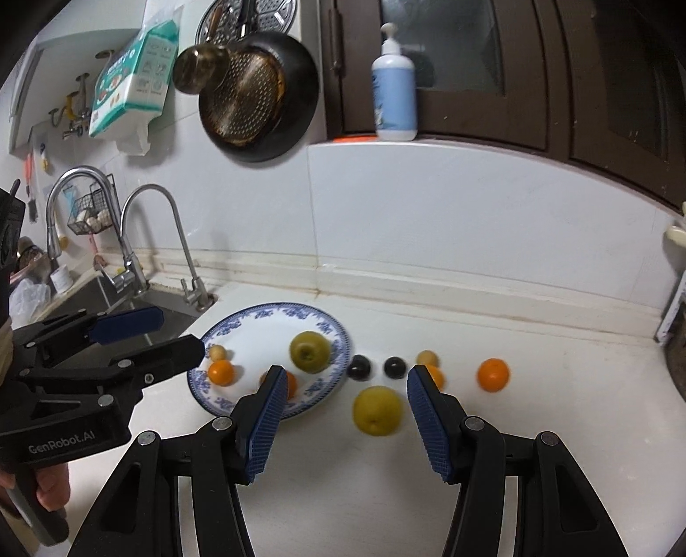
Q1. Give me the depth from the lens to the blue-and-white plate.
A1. 0.415m

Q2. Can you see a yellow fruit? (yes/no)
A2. Yes

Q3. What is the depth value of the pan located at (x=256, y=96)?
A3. 0.308m

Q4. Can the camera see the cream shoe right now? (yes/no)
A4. No

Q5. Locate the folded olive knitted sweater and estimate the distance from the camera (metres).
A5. Not in view

